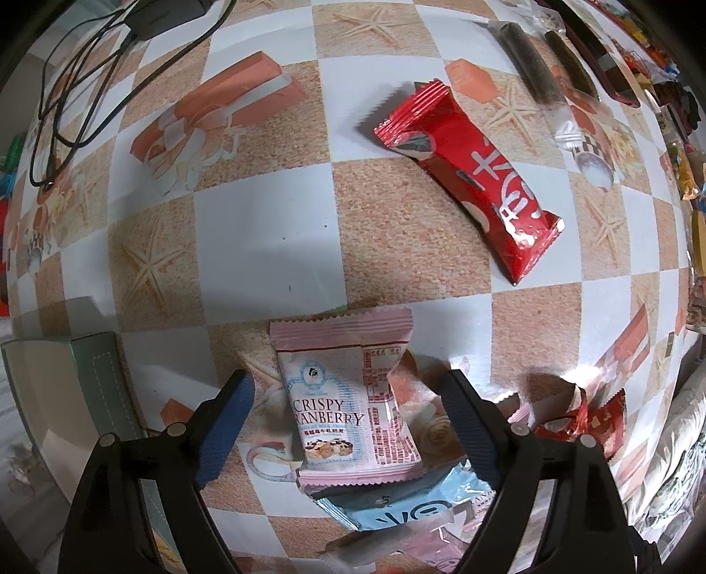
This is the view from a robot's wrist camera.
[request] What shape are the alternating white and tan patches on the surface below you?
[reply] They are squares arranged in a checkered pattern.
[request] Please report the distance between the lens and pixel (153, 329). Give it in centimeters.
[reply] 11.6 cm
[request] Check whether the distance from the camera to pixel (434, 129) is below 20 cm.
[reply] Yes
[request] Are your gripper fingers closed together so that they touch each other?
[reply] No, there is a gap between your two gripper fingers.
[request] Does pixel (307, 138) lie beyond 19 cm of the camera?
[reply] No
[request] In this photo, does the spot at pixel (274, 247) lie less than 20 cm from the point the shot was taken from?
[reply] Yes
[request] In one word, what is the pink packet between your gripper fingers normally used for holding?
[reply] Food
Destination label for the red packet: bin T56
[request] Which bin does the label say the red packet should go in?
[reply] Bin T56
